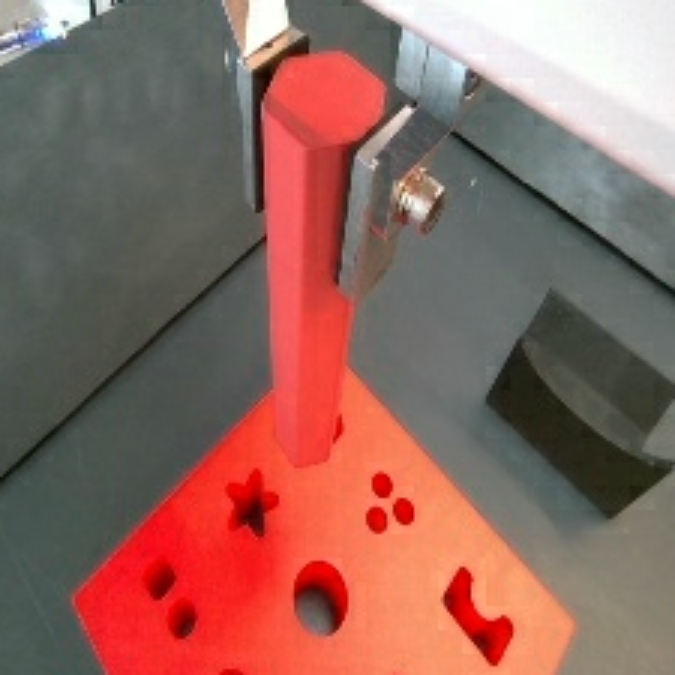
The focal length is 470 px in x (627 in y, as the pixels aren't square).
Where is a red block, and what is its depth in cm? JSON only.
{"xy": [316, 115], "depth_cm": 11.9}
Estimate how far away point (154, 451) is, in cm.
39.0
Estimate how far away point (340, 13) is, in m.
0.550
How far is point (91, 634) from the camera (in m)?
0.282
